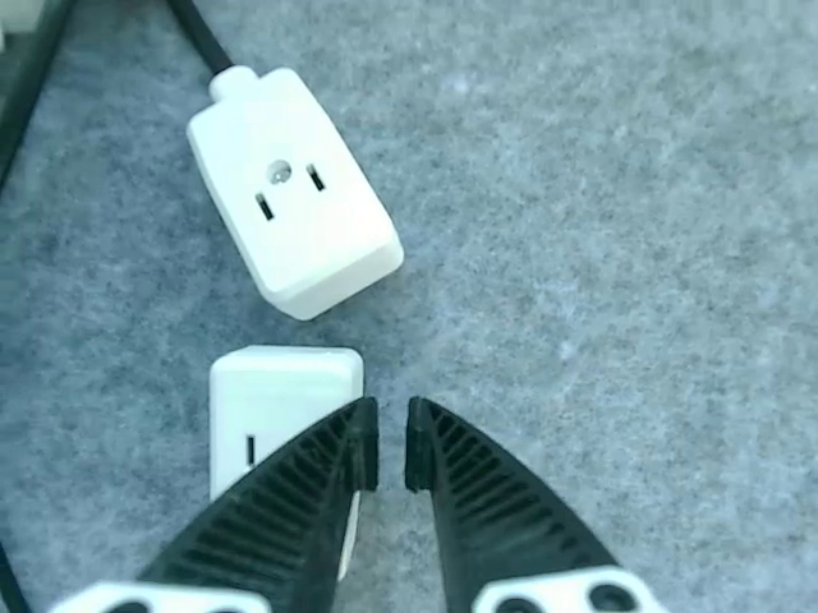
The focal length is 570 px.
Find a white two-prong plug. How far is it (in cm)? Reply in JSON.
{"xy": [308, 222], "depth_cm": 12.1}
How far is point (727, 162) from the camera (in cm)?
14.6
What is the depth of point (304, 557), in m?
0.084
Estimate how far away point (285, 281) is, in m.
0.120
